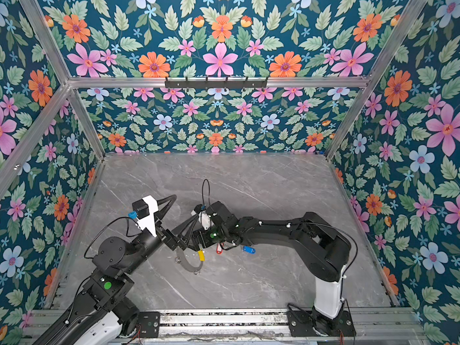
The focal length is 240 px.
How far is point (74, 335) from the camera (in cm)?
48.0
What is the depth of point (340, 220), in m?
1.010
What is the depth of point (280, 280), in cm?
84.8
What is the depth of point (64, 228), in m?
0.969
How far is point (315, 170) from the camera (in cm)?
117.1
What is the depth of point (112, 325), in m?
0.617
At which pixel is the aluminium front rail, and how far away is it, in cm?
(243, 323), 76.6 cm
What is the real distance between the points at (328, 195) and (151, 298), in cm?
85.3
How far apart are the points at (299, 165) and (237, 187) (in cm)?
34.8
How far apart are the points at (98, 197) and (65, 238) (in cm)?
20.7
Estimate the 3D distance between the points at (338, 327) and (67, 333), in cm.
70.8
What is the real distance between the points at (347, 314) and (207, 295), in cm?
45.2
